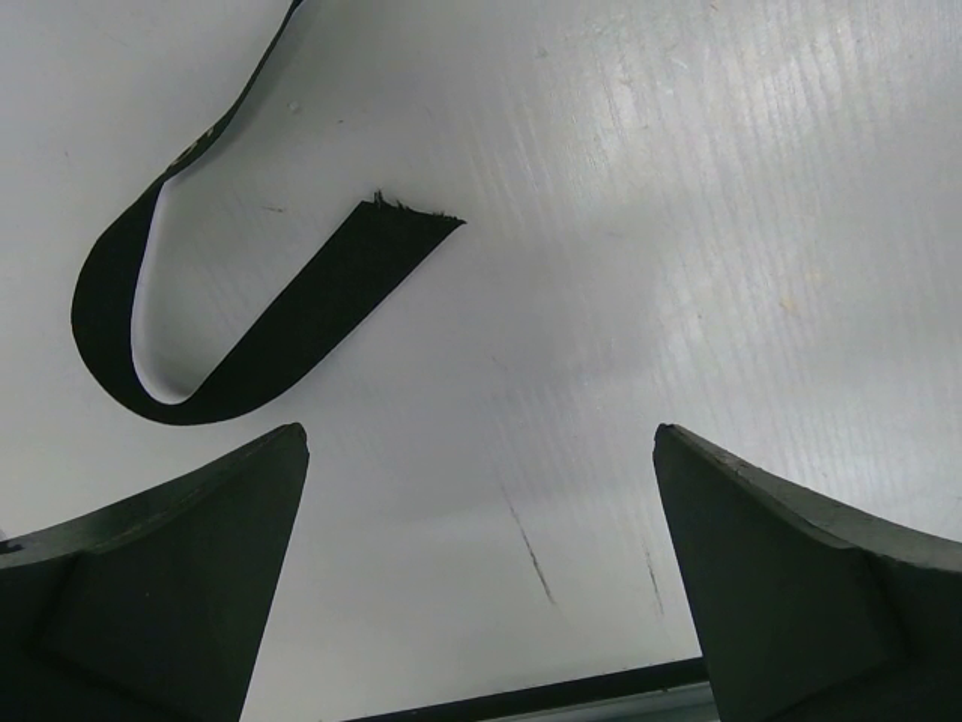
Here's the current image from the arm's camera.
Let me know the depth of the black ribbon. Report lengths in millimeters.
179
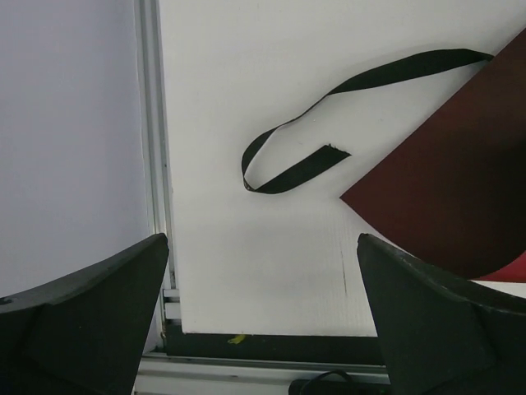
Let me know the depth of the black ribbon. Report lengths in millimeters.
324
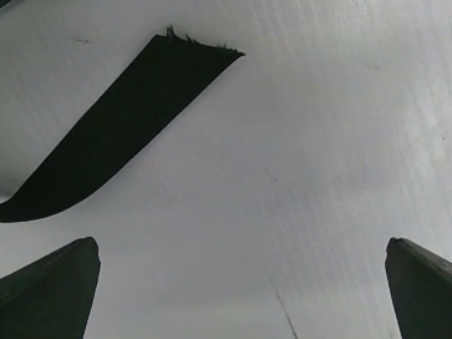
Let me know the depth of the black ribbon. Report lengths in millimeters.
173
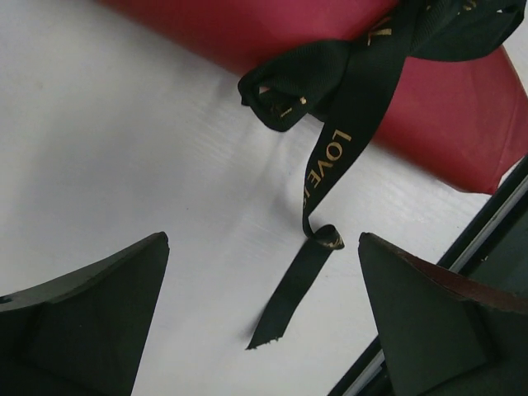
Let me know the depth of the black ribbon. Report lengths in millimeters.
139
